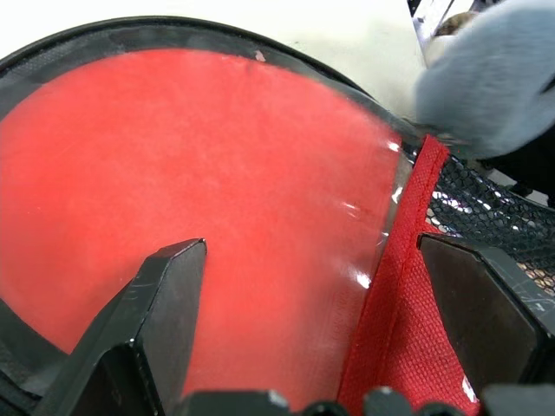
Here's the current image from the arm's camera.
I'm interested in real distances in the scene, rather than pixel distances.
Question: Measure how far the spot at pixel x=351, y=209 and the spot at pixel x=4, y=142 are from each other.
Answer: 11.4 cm

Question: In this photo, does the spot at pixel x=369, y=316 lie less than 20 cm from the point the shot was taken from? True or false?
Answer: True

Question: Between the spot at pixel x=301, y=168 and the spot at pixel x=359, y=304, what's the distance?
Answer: 5.6 cm

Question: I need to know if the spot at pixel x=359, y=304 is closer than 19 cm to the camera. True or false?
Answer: True

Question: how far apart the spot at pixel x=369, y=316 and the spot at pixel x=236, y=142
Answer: 7.9 cm

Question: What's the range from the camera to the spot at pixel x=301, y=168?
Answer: 13.3 cm

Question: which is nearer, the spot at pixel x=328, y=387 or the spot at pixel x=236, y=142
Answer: The spot at pixel x=328, y=387

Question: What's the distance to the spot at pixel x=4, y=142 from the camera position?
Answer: 9.9 cm

